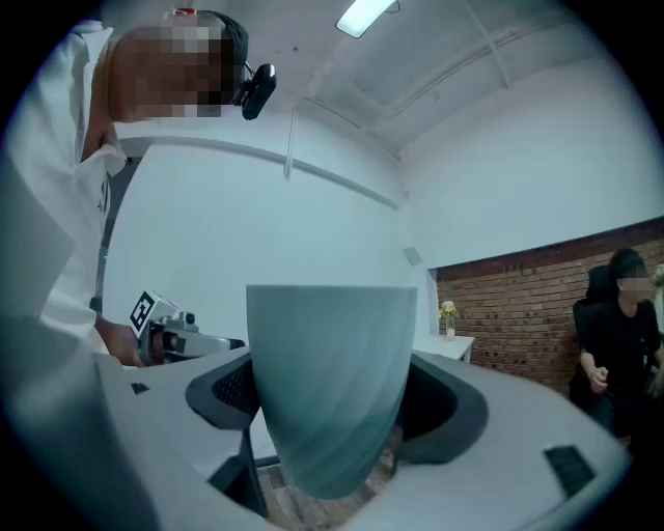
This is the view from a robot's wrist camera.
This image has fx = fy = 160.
nearer to lens (the cup at (332, 385) / the point at (328, 177)) - The cup at (332, 385)
the point at (255, 198) depth value - 838 mm
the point at (395, 291) range from camera - 67 mm
the point at (342, 217) depth - 1178 mm
nearest to cam (the point at (203, 190)|the point at (294, 347)) - The point at (294, 347)
